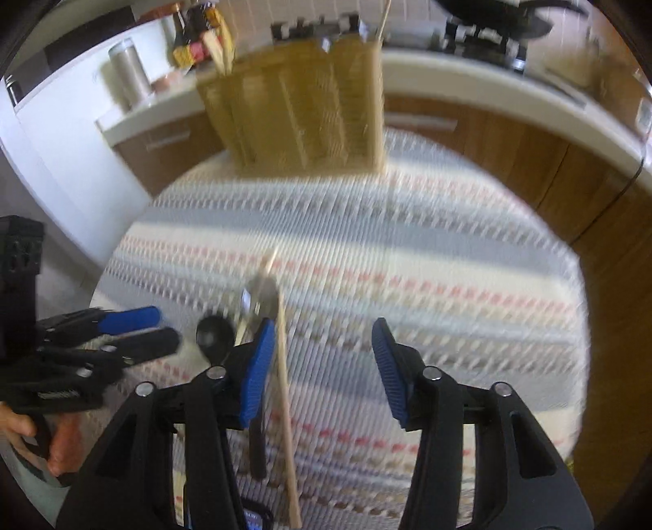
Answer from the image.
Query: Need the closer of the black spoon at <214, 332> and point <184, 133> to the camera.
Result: black spoon at <214, 332>
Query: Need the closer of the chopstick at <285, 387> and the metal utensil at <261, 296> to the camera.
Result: chopstick
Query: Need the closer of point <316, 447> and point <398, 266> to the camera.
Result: point <316, 447>
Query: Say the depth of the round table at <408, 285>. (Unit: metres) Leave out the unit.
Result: 0.198
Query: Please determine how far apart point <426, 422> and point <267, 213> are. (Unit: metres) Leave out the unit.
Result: 0.245
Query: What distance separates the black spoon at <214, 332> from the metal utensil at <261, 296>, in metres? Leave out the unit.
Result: 0.052
